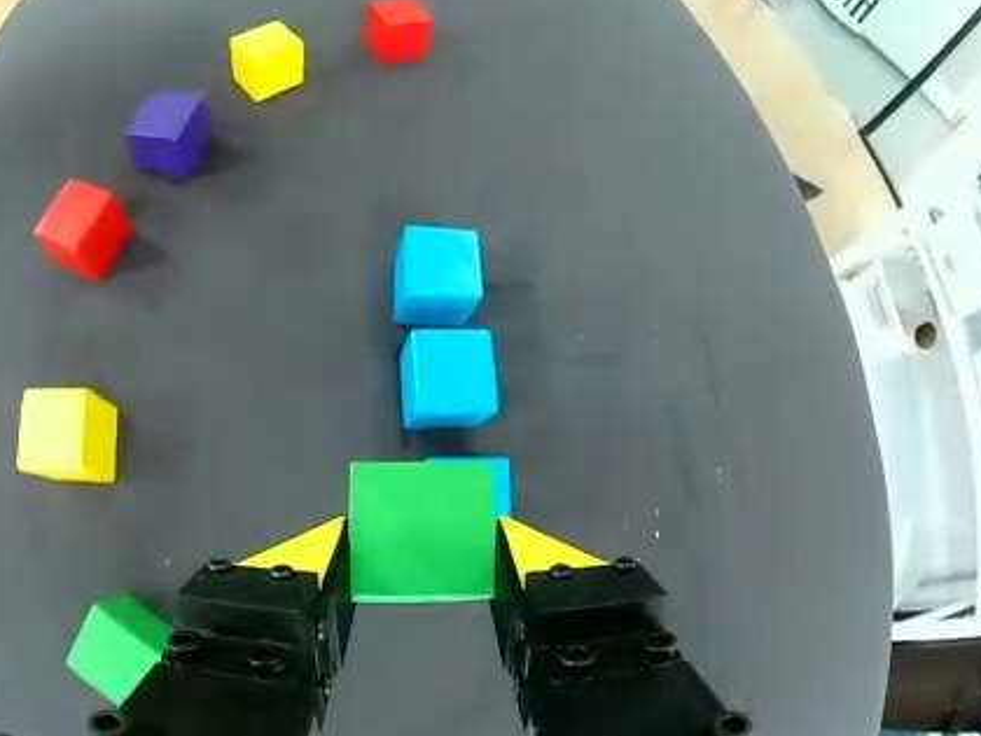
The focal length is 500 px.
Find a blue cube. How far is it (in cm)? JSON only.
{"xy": [449, 368], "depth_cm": 17.2}
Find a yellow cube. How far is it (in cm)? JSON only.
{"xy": [68, 426], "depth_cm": 13.4}
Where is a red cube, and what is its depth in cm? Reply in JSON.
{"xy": [85, 227], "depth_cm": 16.0}
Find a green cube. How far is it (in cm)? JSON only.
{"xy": [421, 519], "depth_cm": 9.4}
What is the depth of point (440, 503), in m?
0.096
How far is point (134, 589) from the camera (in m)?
0.145
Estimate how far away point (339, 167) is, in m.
0.228
